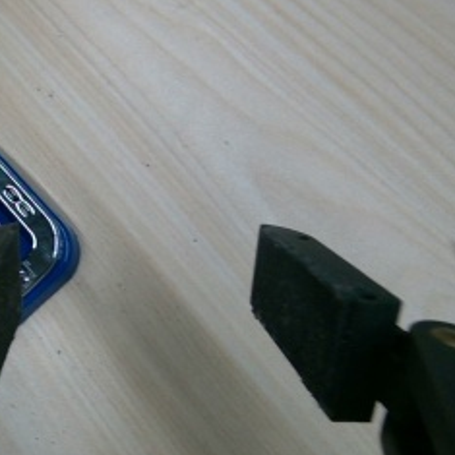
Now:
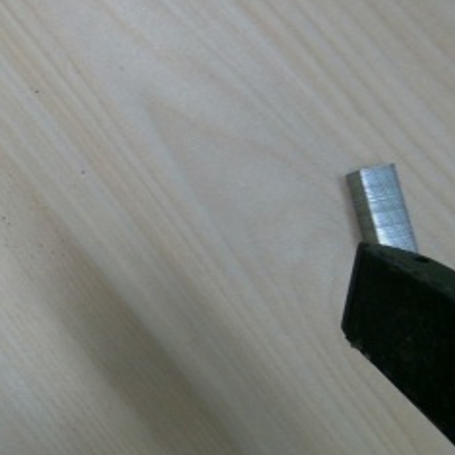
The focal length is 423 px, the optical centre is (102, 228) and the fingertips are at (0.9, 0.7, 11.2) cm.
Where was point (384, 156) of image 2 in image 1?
out of view
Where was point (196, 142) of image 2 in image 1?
[304, 210]
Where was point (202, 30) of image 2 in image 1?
[301, 106]
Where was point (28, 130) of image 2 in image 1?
[140, 201]
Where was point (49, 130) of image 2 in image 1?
[161, 201]
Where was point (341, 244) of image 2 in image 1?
out of view
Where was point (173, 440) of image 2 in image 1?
out of view
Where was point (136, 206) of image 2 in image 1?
[248, 272]
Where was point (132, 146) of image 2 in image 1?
[241, 215]
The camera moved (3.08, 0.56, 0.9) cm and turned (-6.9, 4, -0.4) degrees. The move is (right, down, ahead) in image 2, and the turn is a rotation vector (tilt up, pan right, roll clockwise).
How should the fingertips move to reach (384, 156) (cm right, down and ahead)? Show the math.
Match in image 1: out of view, so can't triangulate
Depth by eye ~ 15.0 cm
Right of the camera = (x - centre x) * depth / focal length = (384 - 102) * 15.0 / 423 = 10.0 cm
Down from the camera = (y - centre y) * depth / focal length = (156 - 228) * 15.0 / 423 = -2.6 cm
Offset = (right, down, depth) - fingertips = (10.0, -2.6, 15.0) - (0.9, 0.7, 11.2) = (9.1, -3.3, 3.8) cm
Would the fingertips close on that exact spot? no
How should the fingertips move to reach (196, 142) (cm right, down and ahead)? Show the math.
Match in image 1: (304, 210)
Lens distortion: small
With the camera's turn undone = (304, 210) rotated by (6.9, -4, 0.4) degrees = (271, 161)
Disparity in x = 271 - 196 = 75 px
Pixels from centre = 271 - 102 = 169 px
Depth = (focal length * move right - pixels from centre * move ahead) / disparity = (423 * 3.08 - 169 * 0.9) / 75 = (1302.84 - 152.1) / 75 = 1150.74 / 75 = 15.3 cm
Right of the camera = (x - centre x) * depth / focal length = (196 - 102) * 15.3 / 423 = 3.4 cm
Down from the camera = (y - centre y) * depth / focal length = (142 - 228) * 15.3 / 423 = -3.1 cm
Offset = (right, down, depth) - fingertips = (3.4, -3.1, 15.3) - (0.9, 0.7, 11.2) = (2.5, -3.8, 4.1) cm
Would the fingertips close on that exact spot? no
